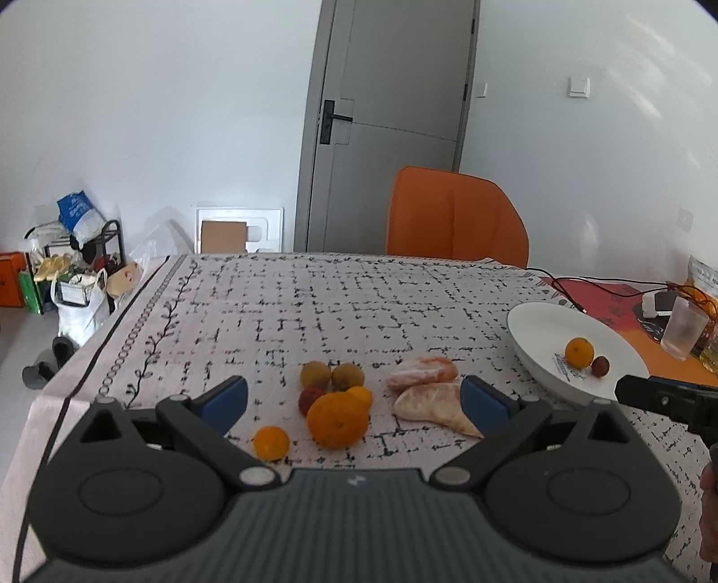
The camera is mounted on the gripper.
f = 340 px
the point at <261, 483> depth value:
0.2 ft
farthest of the point at <229, 57> and the point at <197, 507>:
The point at <229, 57>
the point at <229, 57> to the point at <121, 281> dist:
4.1 ft
sensor-to-point at <302, 43> distance:
4.2 ft
measured distance the point at <255, 180> to the point at <197, 507>:
5.7 ft
lens-to-point at <121, 281> distance:
4.5 ft
the point at <216, 145> camera distance:
4.8 ft
depth at the point at <255, 180>:
5.2 ft
